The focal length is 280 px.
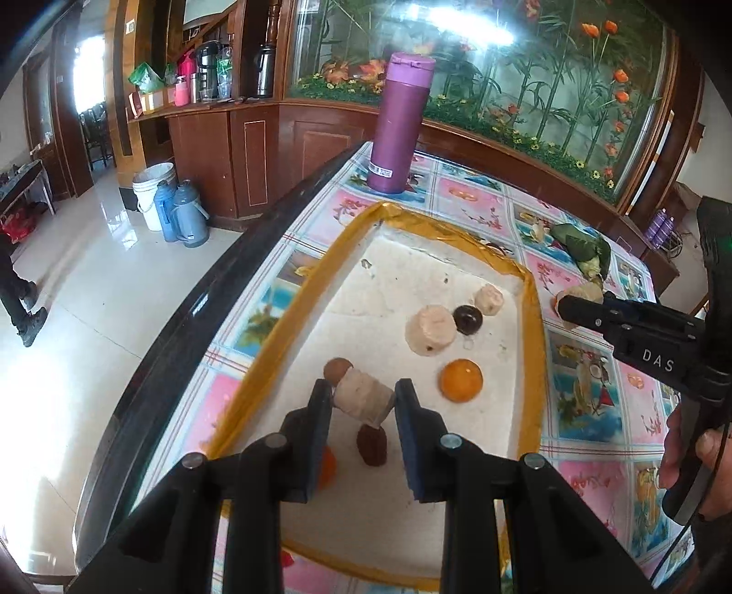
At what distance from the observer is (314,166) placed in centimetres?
123.8

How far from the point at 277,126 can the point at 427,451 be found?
1435mm

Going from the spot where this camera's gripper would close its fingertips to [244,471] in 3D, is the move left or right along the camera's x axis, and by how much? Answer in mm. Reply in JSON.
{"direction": "left", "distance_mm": 30}

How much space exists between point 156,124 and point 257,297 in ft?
6.326

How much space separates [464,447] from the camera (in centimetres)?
7.1

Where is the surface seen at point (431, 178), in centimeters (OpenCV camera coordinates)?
(12.3, -24.3, 44.7)

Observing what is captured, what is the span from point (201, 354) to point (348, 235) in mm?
154

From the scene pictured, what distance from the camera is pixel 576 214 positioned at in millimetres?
1025

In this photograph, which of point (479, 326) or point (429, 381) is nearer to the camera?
point (429, 381)

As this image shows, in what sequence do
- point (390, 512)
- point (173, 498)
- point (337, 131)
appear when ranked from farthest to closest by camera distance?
point (337, 131) > point (390, 512) > point (173, 498)

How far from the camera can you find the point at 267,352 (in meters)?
0.159

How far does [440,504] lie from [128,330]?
1383 mm

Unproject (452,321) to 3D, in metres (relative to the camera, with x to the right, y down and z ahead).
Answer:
(0.072, 0.006, 0.215)

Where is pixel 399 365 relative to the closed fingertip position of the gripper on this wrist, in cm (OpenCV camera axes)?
(2.9, 0.4, 8.3)

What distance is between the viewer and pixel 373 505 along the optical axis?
146 millimetres

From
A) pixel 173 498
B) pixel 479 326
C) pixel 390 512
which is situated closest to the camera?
pixel 173 498

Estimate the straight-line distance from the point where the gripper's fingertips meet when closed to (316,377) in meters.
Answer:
0.074

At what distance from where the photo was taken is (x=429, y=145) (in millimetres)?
1036

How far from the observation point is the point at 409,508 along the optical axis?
147 mm

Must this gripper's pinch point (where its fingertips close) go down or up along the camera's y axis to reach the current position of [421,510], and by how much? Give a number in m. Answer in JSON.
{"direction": "down", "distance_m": 0.092}

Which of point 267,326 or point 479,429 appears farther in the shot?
point 267,326

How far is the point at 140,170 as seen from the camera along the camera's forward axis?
123.3cm

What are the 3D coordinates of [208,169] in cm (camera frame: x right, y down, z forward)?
(-78.2, -74.6, 114.3)

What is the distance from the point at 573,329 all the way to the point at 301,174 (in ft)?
4.491

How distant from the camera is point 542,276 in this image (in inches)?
12.97

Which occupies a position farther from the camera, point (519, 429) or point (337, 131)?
point (337, 131)

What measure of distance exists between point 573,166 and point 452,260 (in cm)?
128.7
